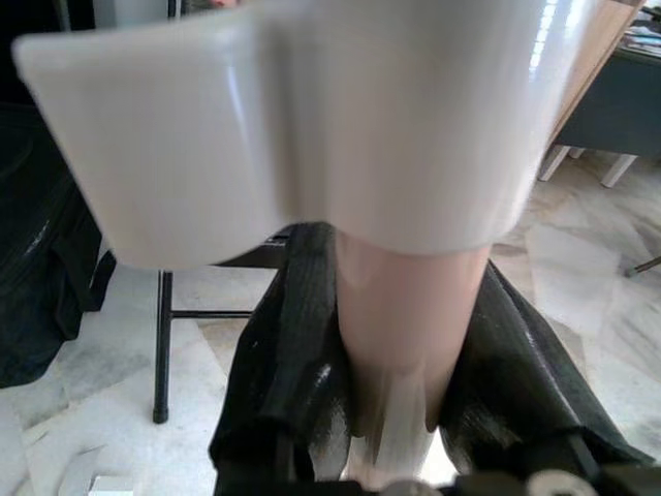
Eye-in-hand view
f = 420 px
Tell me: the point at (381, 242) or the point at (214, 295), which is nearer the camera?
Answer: point at (381, 242)
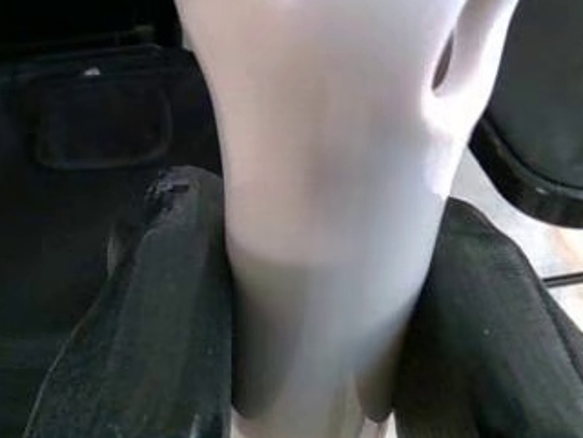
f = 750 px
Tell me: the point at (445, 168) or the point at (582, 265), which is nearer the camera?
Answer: point at (445, 168)
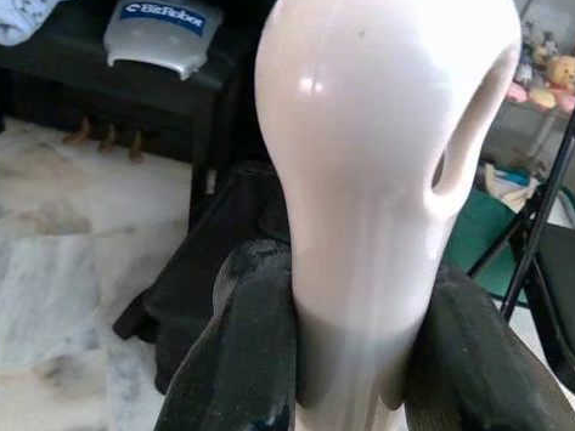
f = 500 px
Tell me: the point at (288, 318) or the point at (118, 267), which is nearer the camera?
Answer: point at (288, 318)
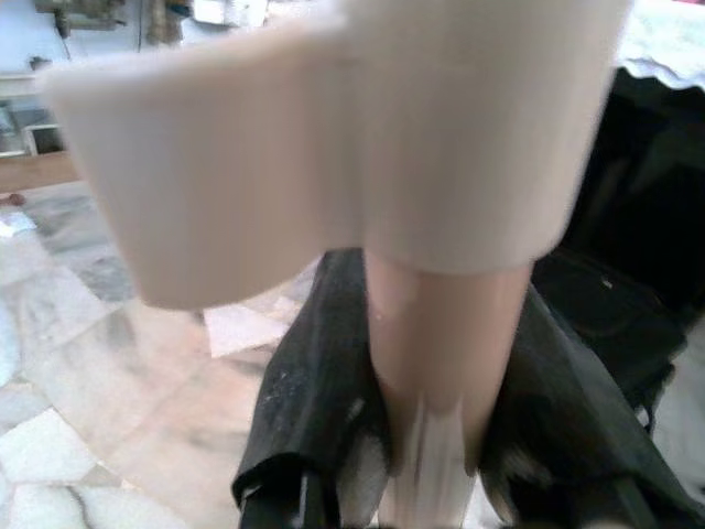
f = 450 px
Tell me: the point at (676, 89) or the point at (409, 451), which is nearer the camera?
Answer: point at (409, 451)
